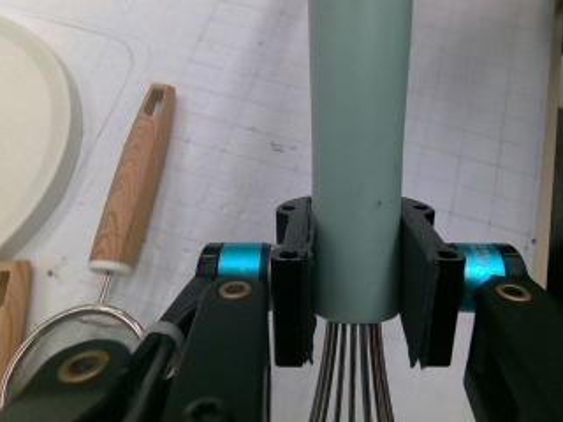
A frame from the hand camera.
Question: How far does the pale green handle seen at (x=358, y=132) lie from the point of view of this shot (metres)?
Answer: 0.080 metres

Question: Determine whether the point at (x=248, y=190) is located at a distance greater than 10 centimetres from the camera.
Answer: Yes

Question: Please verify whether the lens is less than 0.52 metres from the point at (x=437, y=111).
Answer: Yes

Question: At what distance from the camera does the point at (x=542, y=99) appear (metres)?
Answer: 0.241 metres

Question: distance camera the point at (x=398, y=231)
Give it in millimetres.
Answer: 87 millimetres

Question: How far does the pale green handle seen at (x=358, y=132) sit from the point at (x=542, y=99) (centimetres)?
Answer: 23.5 centimetres

